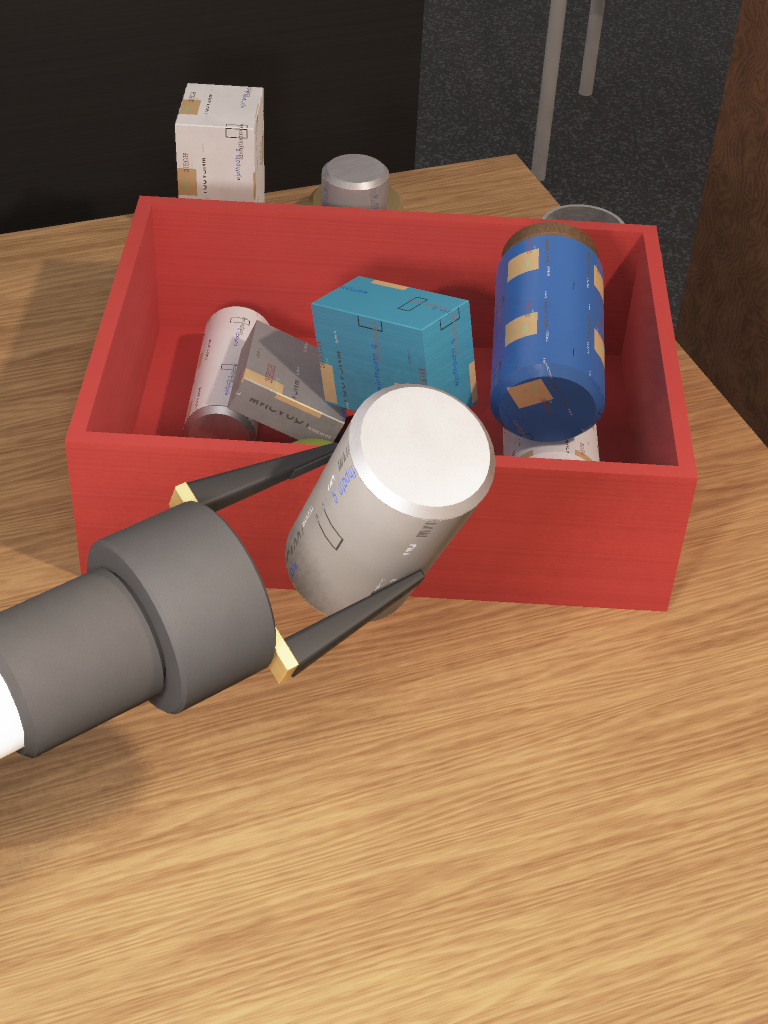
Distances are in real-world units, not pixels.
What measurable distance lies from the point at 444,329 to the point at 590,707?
0.868ft

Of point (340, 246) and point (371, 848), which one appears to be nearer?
point (371, 848)

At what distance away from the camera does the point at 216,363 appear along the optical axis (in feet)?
3.820

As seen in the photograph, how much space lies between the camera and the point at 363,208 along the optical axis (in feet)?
4.016

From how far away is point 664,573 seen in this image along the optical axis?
104.4 centimetres

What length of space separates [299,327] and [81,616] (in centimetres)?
68.4

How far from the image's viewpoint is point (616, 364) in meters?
1.272

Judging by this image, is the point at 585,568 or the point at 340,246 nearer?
the point at 585,568

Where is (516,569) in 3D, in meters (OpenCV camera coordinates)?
(0.089, 0.038, 1.047)

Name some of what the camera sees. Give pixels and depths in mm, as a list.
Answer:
- can (389, 496): 652 mm

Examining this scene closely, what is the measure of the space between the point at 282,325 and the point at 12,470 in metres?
0.258

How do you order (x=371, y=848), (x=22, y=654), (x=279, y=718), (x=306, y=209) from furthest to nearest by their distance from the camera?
1. (x=306, y=209)
2. (x=279, y=718)
3. (x=371, y=848)
4. (x=22, y=654)

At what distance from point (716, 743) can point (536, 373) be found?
26.4 cm

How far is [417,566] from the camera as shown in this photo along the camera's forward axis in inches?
27.65

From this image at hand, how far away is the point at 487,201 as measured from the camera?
1.458 m

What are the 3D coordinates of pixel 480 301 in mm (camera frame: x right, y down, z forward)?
(77, -168, 1251)

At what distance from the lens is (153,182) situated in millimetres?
1720

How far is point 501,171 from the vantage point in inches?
59.08
